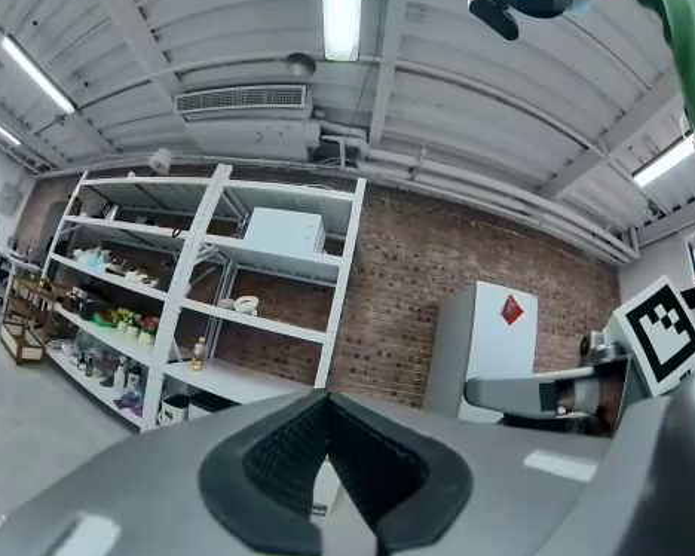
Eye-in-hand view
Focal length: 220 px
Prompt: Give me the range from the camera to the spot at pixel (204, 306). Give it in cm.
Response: The depth is 111.7 centimetres.

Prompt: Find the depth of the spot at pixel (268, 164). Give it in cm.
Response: Approximately 198.7 centimetres.

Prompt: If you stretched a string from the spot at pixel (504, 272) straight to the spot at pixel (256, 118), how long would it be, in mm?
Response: It's about 2677 millimetres.

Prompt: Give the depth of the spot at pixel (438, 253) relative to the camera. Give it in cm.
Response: Close to 200.4 centimetres.

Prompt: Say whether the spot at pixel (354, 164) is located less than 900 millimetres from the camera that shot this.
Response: no

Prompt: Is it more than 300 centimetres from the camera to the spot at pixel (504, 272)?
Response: no

